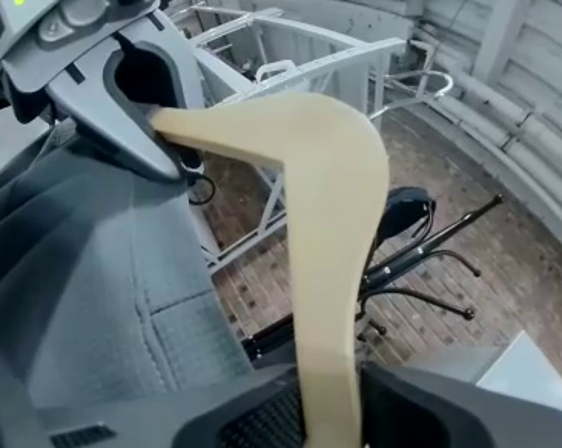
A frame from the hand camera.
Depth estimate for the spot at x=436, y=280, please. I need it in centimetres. 84.3 centimetres
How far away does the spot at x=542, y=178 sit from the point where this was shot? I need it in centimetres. 67.0 centimetres
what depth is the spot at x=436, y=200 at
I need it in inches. 40.3 inches
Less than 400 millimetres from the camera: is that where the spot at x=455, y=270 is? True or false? false
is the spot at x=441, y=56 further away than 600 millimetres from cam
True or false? true
